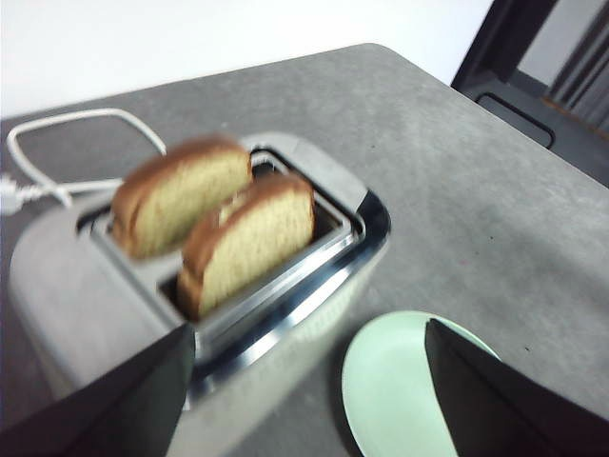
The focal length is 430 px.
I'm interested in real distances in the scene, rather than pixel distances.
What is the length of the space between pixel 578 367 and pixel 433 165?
1.272 ft

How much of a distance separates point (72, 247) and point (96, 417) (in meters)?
0.207

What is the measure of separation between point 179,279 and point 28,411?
8.45 inches

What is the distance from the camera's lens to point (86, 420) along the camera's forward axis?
75 millimetres

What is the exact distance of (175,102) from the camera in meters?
0.703

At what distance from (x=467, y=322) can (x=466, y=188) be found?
0.290 meters

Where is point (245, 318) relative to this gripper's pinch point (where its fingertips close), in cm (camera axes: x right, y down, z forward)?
(-4.0, 2.3, 13.0)

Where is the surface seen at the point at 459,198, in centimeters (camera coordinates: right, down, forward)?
(24.6, -5.1, 72.2)

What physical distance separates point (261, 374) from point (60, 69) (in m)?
0.546

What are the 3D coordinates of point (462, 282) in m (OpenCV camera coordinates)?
(0.205, 0.072, 0.587)

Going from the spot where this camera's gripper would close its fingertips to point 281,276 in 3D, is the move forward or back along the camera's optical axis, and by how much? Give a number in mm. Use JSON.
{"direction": "forward", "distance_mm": 156}

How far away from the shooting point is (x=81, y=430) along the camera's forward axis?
0.073 meters

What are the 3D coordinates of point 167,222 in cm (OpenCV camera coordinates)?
(-9.4, -0.4, 28.2)

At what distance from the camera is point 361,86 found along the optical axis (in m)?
0.919

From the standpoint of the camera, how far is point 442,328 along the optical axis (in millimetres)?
112

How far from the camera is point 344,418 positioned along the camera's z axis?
41.7 centimetres

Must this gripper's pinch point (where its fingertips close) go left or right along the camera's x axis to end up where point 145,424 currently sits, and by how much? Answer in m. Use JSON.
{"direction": "left", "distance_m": 0.037}

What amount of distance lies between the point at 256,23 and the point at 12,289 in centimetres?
70.3

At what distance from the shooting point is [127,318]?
0.767 feet

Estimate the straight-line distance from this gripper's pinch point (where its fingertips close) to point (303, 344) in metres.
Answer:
0.198

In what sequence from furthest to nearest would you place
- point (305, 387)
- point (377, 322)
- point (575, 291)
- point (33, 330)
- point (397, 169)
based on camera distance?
point (397, 169) → point (575, 291) → point (377, 322) → point (305, 387) → point (33, 330)

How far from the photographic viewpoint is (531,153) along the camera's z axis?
0.899m

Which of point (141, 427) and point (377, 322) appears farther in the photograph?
point (377, 322)

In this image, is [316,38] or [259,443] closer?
[259,443]

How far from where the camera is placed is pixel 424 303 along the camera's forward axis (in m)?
0.544

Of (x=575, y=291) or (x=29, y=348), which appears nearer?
(x=29, y=348)

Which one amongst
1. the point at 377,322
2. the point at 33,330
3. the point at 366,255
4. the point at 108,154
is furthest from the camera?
the point at 108,154
